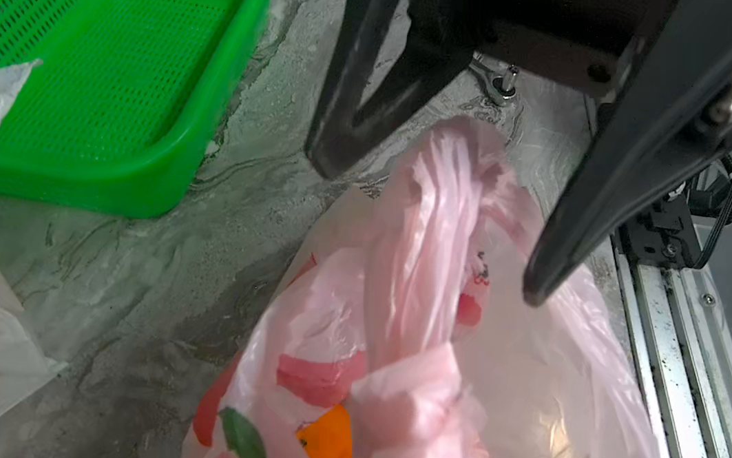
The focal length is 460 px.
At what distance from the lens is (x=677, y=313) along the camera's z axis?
0.384 m

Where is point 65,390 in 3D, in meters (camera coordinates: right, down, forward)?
(-0.207, 0.106, 0.343)

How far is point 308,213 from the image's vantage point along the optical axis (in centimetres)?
42.9

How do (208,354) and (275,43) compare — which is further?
(275,43)

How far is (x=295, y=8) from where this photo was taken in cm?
60.1

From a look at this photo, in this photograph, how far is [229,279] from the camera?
392 mm

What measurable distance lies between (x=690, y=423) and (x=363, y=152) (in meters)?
0.357

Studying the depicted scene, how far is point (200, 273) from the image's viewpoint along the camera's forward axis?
0.395 meters

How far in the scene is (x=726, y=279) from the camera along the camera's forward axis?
1.316ft

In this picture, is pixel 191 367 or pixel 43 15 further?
pixel 43 15

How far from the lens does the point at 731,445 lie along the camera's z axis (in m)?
0.322

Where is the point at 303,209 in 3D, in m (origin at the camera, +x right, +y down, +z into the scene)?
(-0.055, -0.017, 0.432)

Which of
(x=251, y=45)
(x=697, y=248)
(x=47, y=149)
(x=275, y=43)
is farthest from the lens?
(x=275, y=43)

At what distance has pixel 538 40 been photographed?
14.2 cm

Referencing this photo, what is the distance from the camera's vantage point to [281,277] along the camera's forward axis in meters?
0.393

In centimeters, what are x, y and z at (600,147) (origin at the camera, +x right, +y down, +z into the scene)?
(4.6, -1.5, 8.7)

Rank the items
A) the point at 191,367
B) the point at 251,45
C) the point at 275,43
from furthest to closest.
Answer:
the point at 275,43
the point at 251,45
the point at 191,367

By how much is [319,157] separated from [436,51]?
0.192 feet

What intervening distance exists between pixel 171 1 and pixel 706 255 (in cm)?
64.4

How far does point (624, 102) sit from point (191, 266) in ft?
1.215

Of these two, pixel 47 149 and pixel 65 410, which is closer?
pixel 65 410

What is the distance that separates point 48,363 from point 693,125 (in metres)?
0.378
